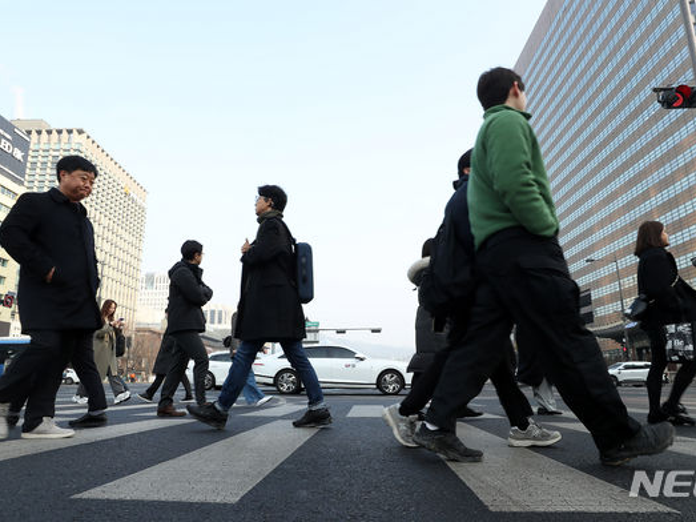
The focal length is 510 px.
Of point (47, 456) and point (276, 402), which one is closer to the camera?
point (47, 456)

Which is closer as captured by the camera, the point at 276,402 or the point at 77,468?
the point at 77,468

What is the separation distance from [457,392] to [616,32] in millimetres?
78205

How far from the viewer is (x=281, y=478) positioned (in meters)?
1.98

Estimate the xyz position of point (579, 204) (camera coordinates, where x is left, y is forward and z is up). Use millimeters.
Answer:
(-35333, 77291, 8618)

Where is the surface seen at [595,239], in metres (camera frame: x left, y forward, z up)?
(-34.96, 71.54, 3.09)

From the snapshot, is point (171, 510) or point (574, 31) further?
point (574, 31)

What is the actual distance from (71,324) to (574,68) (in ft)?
287

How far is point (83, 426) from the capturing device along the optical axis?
157 inches

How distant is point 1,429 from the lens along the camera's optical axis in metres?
3.13

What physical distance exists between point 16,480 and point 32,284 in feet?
6.06

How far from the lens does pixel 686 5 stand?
175 ft

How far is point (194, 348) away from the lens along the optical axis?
561 centimetres

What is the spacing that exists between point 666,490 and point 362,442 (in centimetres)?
177

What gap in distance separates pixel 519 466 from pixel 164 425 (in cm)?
300

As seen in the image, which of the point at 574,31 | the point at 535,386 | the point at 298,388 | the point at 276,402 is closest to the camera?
the point at 535,386

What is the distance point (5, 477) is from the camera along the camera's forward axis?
6.41 ft

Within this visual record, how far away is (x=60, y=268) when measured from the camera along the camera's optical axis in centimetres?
346

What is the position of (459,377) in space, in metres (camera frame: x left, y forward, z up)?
(-0.54, 2.44, -0.56)

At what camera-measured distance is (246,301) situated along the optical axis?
4.14 meters

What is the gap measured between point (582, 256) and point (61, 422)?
8103 cm

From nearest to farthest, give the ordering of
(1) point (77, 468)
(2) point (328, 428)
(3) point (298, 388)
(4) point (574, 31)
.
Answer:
(1) point (77, 468) < (2) point (328, 428) < (3) point (298, 388) < (4) point (574, 31)

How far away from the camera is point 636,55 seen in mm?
61388
